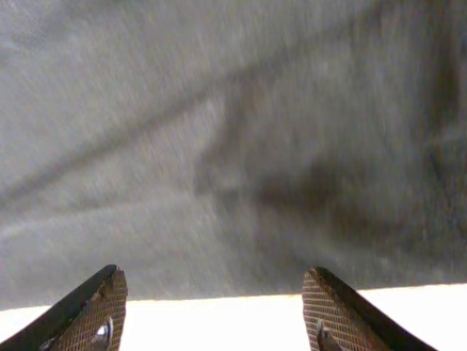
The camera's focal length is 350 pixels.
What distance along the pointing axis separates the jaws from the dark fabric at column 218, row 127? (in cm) approximately 4.8 cm
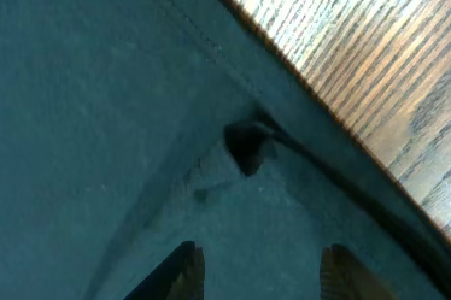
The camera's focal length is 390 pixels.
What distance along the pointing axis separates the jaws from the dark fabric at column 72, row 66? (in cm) approximately 8.1 cm
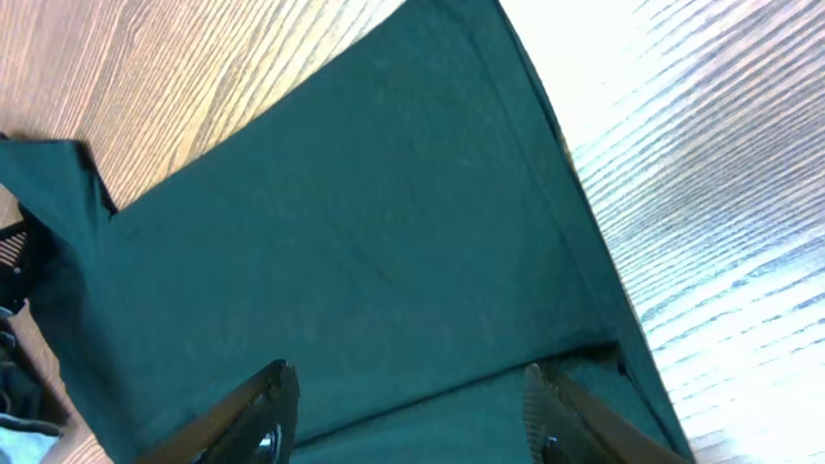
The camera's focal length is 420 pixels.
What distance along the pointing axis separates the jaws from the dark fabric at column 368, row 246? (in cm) approximately 18.5 cm
